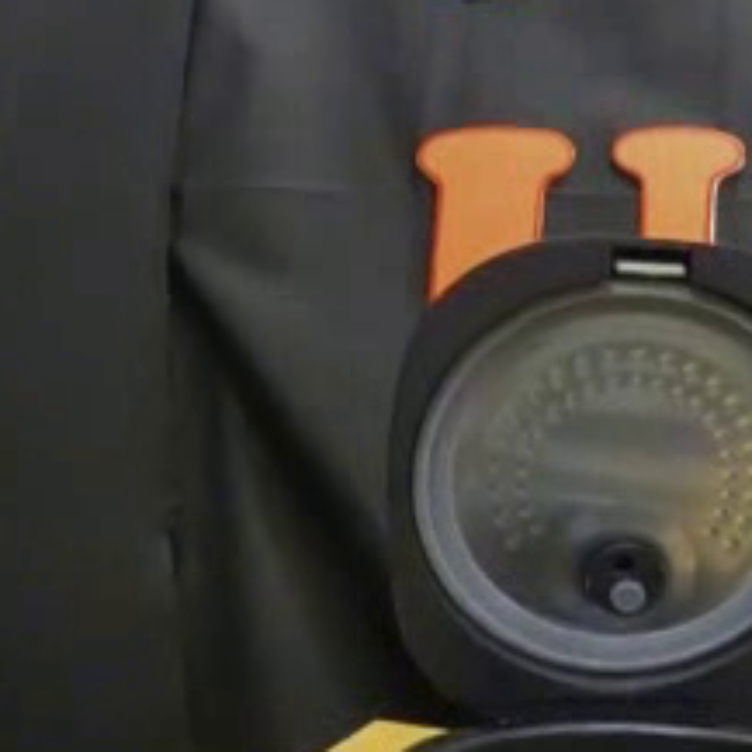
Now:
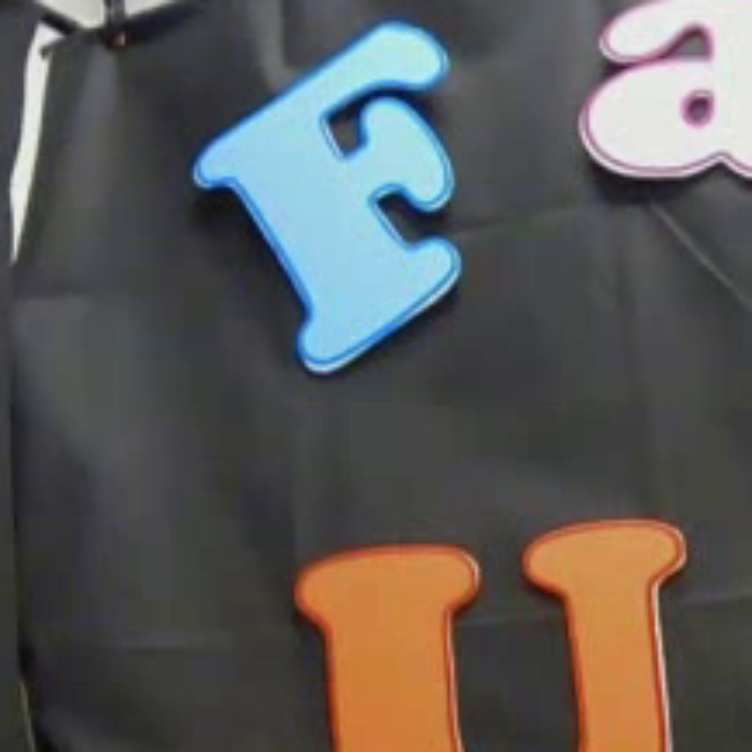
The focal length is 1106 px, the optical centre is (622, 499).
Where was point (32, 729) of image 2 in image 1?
[167, 251]
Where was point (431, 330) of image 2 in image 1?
out of view
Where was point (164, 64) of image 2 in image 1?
out of view
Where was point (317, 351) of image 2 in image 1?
out of view
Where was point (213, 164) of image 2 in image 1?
out of view
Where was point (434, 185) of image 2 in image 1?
out of view
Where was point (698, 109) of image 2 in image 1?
out of view
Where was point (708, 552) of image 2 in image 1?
out of view
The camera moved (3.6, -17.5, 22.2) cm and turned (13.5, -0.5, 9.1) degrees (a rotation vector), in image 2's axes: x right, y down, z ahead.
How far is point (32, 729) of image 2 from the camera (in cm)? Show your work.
Same point in image 1: (167, 251)
Lens distortion: too large to triangulate
Depth ≈ 85.8 cm
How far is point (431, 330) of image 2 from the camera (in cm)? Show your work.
Same point in image 1: out of view, so can't triangulate
Depth ≈ 93.4 cm
